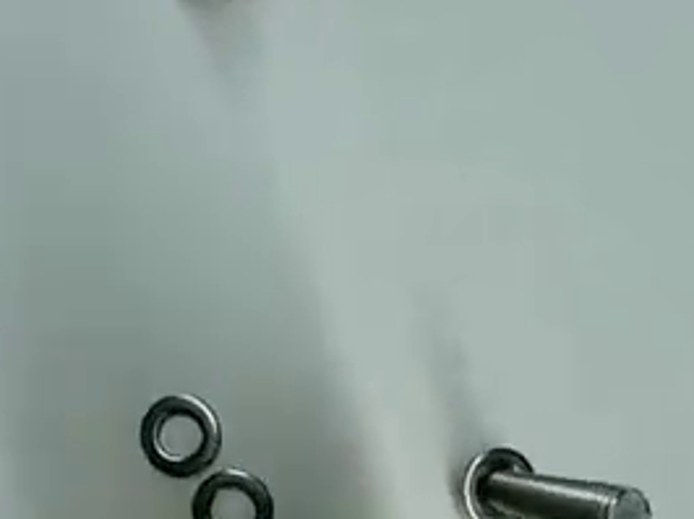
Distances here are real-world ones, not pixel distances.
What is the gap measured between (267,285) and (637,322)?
4.21 inches

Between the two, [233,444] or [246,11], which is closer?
[233,444]

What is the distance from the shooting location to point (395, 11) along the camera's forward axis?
0.17 m

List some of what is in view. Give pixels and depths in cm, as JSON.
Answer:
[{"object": "white bench", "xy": [572, 95], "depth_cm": 16.8}, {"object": "slim bolt", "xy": [559, 499], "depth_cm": 8.5}]

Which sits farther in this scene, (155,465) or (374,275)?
(374,275)

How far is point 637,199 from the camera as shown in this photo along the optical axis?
6.26 inches

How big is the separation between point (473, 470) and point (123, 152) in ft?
0.41

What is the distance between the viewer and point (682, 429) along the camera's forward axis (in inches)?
5.43

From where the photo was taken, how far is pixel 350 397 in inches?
5.11

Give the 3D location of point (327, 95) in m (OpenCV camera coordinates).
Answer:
(-0.005, -0.048, 0.156)

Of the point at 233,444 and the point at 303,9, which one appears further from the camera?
the point at 303,9

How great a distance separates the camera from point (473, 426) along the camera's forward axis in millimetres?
131

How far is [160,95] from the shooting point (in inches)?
5.93

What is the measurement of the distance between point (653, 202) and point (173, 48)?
0.16m

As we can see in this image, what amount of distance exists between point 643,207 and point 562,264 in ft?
0.13

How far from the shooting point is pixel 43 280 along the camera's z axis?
0.425ft

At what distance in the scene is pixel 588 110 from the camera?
0.17 m

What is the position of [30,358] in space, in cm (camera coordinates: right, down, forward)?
(-8.1, 2.4, 12.3)
